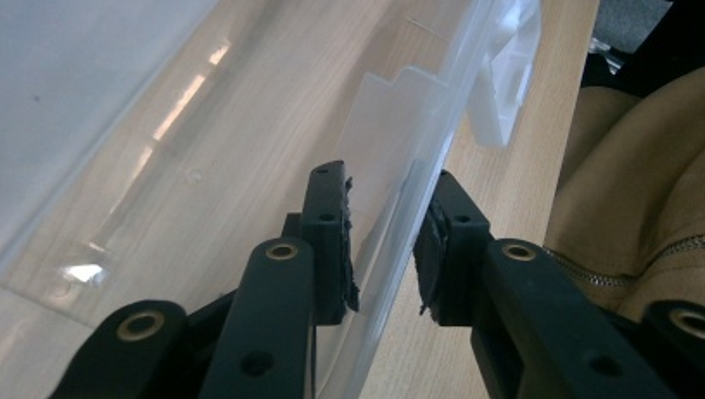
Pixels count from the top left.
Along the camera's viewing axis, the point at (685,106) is 0.24 m out.
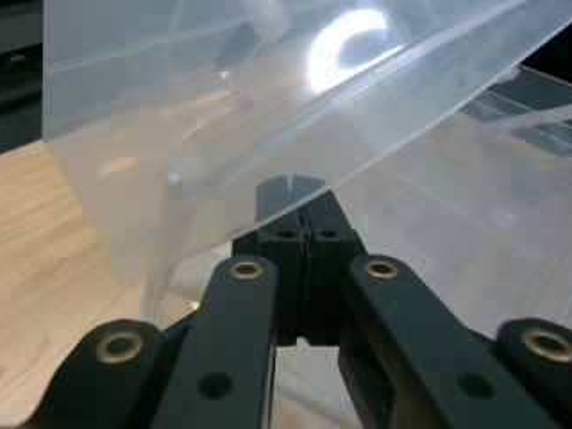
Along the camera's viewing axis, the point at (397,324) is 0.06 m out.
